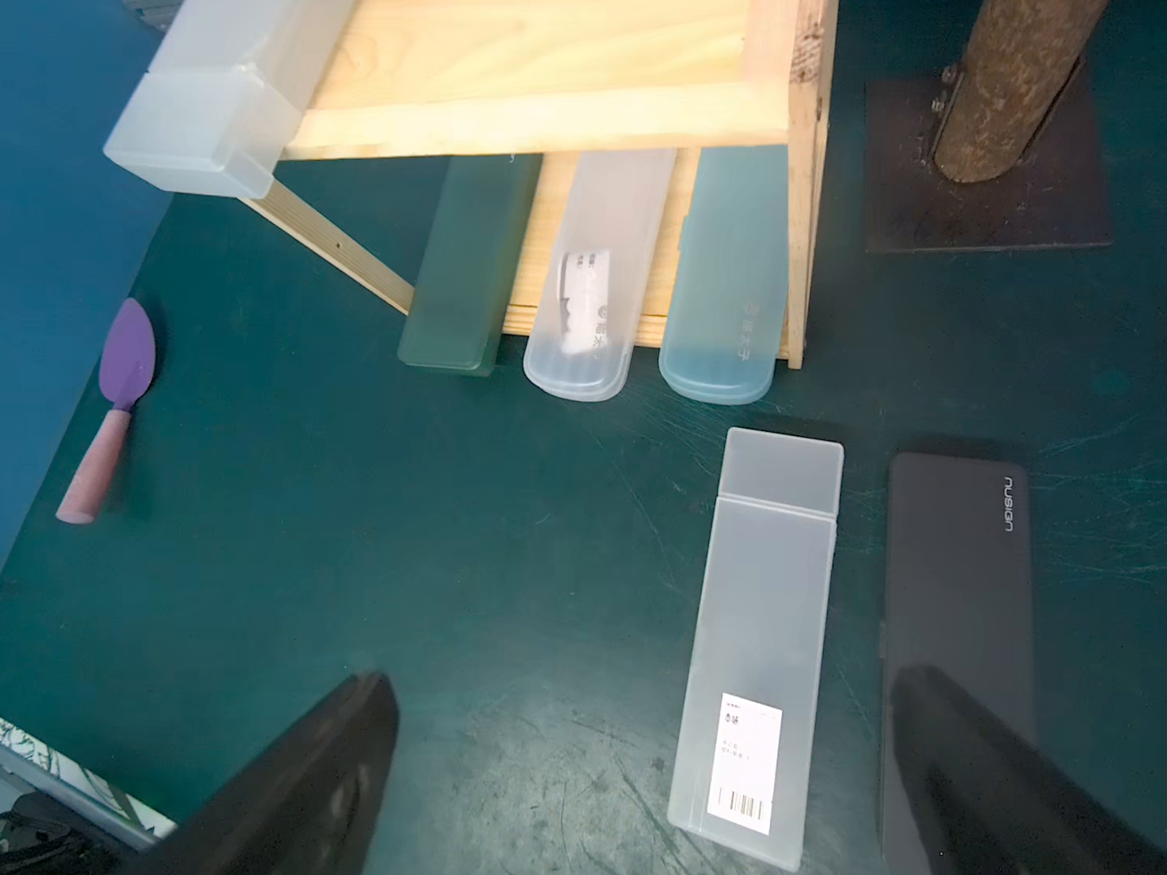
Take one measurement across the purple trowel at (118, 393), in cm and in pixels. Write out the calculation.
Real size ≈ 21.1 cm
Edges: (82, 523), (143, 309)
Size in pixels = √((143 − 82)² + (523 − 309)²) = 223 px
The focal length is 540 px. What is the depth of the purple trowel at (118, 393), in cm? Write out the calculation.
Distance = focal length × real size ÷ size in pixels = 540 × 21.1 ÷ 223 = 51.1 cm
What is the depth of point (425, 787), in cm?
35.5
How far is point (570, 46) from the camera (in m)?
0.22
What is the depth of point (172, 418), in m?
0.52
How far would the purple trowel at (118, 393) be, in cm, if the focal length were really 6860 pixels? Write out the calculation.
Distance = focal length × real size ÷ size in pixels = 6860 × 21.1 ÷ 223 = 649.1 cm
